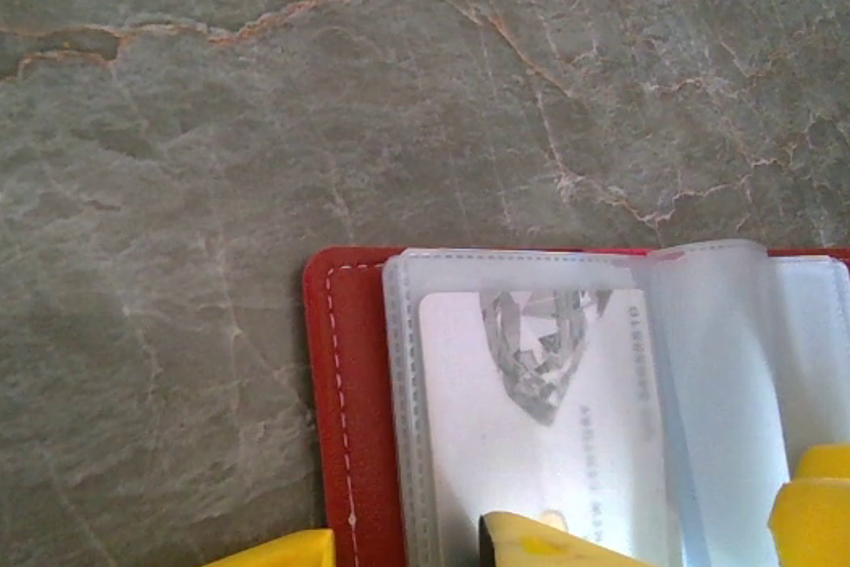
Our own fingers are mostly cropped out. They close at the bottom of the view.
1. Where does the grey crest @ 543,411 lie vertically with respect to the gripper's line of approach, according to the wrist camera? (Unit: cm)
1.3 centimetres up
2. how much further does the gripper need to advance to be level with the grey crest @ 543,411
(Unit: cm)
1.7 centimetres
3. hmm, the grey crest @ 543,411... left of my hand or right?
right
